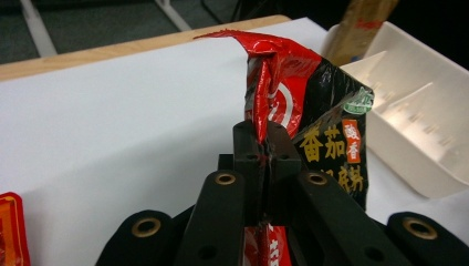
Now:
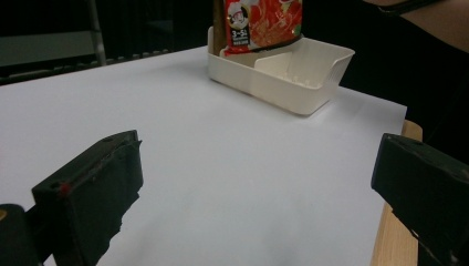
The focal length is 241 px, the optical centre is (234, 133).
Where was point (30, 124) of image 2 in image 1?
[94, 153]
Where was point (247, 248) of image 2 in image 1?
out of view
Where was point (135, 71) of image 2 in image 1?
[215, 59]
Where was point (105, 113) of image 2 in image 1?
[179, 144]
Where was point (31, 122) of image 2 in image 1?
[95, 148]
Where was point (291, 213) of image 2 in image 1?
out of view
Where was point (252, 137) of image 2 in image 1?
hidden
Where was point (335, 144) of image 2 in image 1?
out of view
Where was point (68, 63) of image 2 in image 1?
out of view
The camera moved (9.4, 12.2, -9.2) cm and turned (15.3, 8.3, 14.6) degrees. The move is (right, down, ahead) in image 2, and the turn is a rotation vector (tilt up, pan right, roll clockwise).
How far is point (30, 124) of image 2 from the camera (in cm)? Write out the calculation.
Match in image 1: (94, 153)
Lens distortion: small
Corrected for the turn = (94, 153) rotated by (-15.3, -8.3, -14.6) degrees = (48, 274)
Disparity in y = 274 - 124 = 150 px
Pixels from centre = 274 - 133 = 141 px
Depth = (focal length * move down - pixels from centre * move ahead) / disparity = (241 * 12.2 - 141 * (-9.2)) / 150 = (2940.2 - (-1297.2)) / 150 = 4237.4 / 150 = 28.2 cm
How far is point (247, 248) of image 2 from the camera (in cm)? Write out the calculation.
Match in image 1: out of view, so can't triangulate
Depth by eye ≈ 18.5 cm
